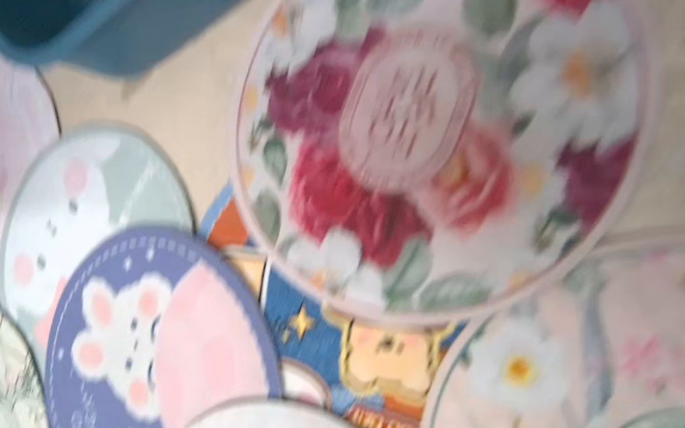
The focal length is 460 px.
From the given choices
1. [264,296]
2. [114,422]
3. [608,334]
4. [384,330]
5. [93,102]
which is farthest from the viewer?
[93,102]

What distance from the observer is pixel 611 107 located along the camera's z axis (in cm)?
19.5

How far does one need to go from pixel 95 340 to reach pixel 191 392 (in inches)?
3.15

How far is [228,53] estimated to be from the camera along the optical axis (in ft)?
0.83

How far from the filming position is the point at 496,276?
0.20m

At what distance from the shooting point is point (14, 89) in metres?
0.32

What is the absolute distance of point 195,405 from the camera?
0.24 meters

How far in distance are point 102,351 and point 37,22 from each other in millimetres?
188

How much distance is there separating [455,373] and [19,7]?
0.946 ft

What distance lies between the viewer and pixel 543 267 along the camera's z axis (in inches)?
7.69

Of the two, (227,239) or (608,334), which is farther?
(227,239)

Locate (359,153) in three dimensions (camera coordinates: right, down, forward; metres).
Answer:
(0.006, -0.026, 0.223)

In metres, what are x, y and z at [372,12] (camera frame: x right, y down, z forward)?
(0.012, -0.088, 0.229)

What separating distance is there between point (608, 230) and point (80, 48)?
23.8 cm

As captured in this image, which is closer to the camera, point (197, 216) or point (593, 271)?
point (593, 271)

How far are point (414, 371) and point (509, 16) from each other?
0.14 m

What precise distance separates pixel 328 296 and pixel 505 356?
0.253ft

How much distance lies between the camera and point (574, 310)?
0.627 feet

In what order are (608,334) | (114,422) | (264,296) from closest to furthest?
(608,334)
(264,296)
(114,422)

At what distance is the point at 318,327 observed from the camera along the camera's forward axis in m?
0.22

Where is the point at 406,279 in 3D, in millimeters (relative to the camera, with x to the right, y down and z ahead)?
(26, 28, 211)

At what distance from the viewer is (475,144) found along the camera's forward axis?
0.21m

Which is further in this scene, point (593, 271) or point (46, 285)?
point (46, 285)
